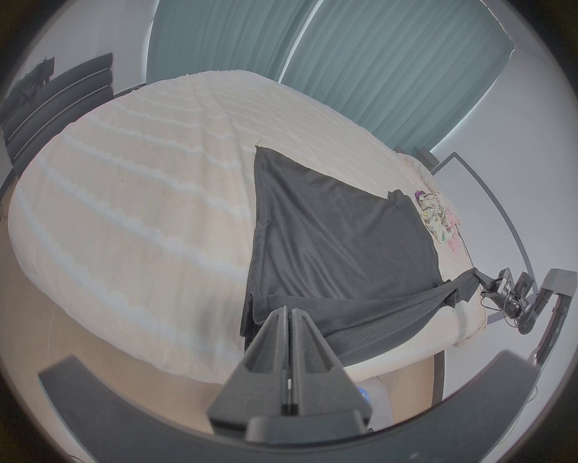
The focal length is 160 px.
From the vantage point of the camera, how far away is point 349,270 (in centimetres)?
20.9

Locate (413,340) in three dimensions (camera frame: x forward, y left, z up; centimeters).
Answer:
(19.8, -22.5, -19.5)

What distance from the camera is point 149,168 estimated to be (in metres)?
0.168

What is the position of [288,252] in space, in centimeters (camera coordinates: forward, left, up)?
(18.8, 0.0, -2.4)

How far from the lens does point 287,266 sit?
17.7cm

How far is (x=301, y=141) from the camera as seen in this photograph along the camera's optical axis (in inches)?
15.24

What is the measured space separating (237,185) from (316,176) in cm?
16.8

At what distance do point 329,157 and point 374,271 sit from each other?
1.049 feet

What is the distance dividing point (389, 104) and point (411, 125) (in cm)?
36.7

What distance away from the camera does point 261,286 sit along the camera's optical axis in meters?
0.157

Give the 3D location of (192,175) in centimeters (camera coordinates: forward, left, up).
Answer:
(19.3, 13.6, 7.9)

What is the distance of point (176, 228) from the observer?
15.1cm

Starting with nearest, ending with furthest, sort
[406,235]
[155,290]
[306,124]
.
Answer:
1. [155,290]
2. [406,235]
3. [306,124]

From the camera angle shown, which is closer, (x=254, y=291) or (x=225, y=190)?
(x=254, y=291)

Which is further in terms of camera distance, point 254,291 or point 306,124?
point 306,124

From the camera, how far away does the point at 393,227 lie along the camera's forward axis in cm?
35.4

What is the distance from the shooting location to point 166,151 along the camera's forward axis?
196 millimetres

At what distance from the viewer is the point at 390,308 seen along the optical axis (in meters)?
0.202

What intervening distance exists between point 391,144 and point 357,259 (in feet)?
6.305

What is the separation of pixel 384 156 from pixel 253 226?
0.983 m

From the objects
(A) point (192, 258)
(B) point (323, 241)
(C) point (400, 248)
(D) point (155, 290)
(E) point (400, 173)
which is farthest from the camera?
(E) point (400, 173)

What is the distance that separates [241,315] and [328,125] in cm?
77.1
